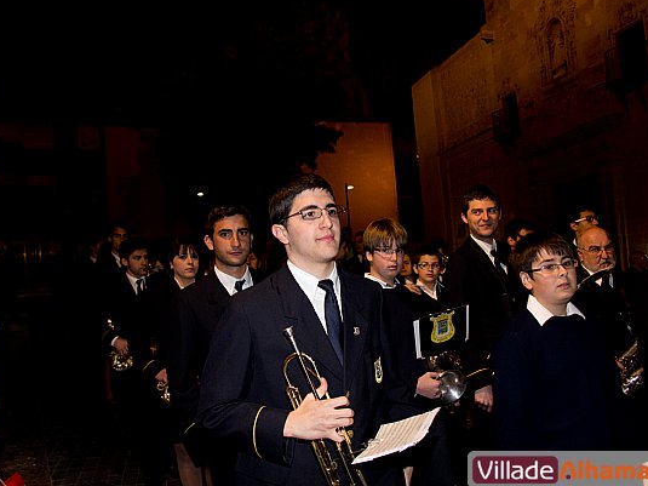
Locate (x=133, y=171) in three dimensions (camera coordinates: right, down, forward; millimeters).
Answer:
(-10634, -3990, 30885)

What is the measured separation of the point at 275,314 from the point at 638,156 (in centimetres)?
1439

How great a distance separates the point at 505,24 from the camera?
19.3 meters

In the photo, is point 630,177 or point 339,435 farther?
point 630,177

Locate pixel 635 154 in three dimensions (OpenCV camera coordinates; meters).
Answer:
(7.92, -2.25, 14.29)

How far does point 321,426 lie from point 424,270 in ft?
13.7

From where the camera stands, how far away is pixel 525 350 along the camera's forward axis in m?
3.21

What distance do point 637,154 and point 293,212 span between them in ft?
46.5

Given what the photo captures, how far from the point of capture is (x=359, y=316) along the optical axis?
2691 mm

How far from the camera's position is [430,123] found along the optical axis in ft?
84.8

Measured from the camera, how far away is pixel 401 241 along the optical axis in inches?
192

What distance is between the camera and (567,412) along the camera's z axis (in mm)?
3078

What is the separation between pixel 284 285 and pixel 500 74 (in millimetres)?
19312

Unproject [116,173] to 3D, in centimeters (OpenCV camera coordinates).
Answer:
(-1140, -379, 3037)

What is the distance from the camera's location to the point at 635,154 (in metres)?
14.3

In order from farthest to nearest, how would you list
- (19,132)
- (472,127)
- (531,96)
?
(19,132), (472,127), (531,96)

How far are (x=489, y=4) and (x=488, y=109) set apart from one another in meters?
3.73

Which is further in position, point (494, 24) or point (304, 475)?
point (494, 24)

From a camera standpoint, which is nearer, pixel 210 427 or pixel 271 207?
pixel 210 427

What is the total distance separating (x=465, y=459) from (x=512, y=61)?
16.5 meters

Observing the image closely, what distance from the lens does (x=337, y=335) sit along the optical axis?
104 inches

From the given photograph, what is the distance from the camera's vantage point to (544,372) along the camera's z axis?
317cm

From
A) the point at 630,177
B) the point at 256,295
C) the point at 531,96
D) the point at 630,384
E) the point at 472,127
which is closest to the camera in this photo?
the point at 256,295
